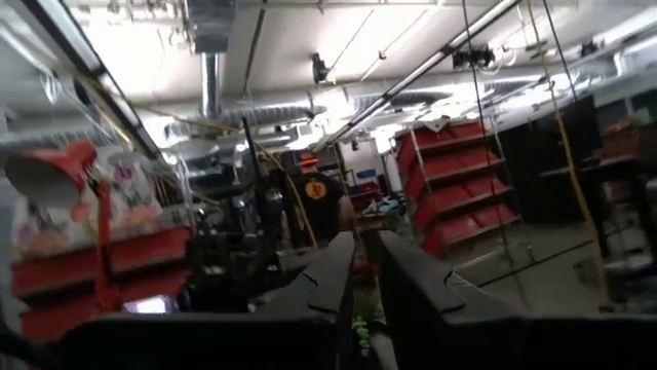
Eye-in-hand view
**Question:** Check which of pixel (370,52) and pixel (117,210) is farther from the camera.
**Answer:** It would be pixel (370,52).

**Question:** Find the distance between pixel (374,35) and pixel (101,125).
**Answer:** roughly 3.11 m

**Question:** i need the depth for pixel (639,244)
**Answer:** Around 2.75 m.

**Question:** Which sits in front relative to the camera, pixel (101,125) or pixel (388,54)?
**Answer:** Going with pixel (101,125).

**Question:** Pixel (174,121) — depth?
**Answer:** Estimated at 3.92 m.

